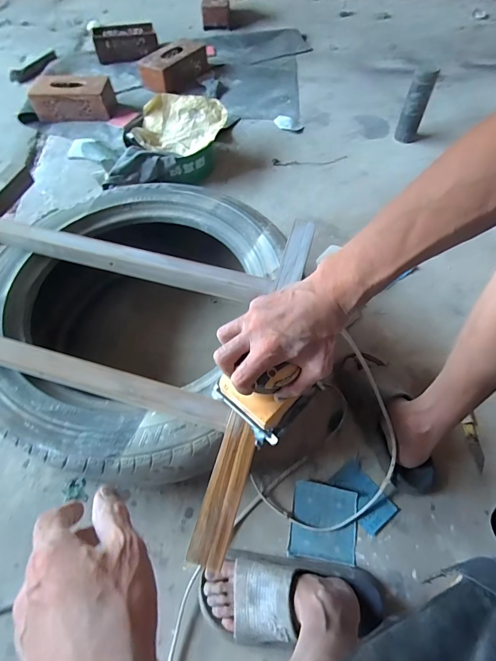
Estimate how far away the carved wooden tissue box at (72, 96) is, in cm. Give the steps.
Opposite edges: (29, 100), (115, 96)
Real size: about 30.7 cm
Size in pixels = sqrt((115 - 29)^2 + (100 - 96)^2) = 86 px
Focal length: about 360 px
Distance = focal length * real size / size in pixels = 360 * 30.7 / 86 = 128.5 cm
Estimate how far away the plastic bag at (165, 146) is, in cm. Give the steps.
Opposite edges: (103, 187), (226, 109)
Real size: about 42.8 cm
Size in pixels = sqrt((226 - 103)^2 + (187 - 109)^2) = 146 px
Distance = focal length * real size / size in pixels = 360 * 42.8 / 146 = 105.5 cm
